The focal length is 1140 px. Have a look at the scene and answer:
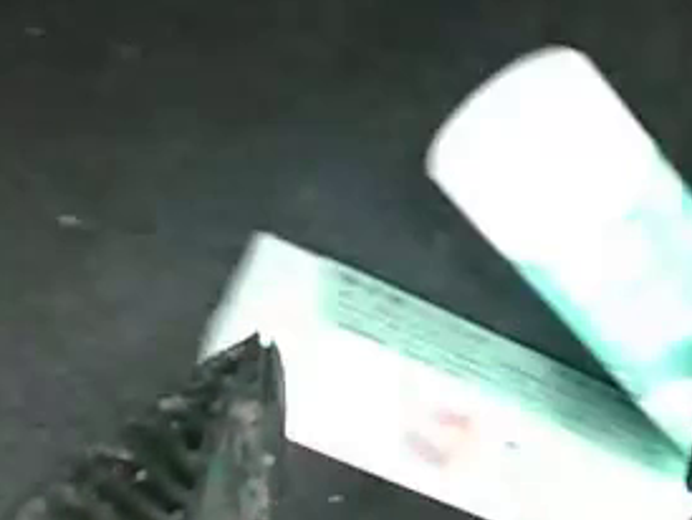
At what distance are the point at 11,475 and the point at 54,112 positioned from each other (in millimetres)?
53

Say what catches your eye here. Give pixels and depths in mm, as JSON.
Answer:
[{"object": "white block", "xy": [450, 430], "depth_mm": 134}]

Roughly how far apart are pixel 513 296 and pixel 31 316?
60mm

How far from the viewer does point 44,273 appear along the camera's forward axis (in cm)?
14.3

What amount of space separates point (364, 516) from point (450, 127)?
5.8 cm

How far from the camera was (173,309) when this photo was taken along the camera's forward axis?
0.474 ft

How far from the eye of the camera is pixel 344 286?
0.137 m

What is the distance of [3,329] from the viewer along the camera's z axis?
0.482 feet

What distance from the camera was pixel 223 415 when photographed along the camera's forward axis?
0.373ft

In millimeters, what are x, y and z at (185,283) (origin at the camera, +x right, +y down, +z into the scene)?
(-20, 3, 143)

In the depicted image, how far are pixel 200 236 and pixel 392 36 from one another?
34 millimetres

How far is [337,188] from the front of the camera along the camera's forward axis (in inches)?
5.35

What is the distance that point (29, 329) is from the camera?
147mm

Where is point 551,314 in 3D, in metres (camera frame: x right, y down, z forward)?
(0.026, 0.007, 0.143)

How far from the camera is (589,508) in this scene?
0.139 metres
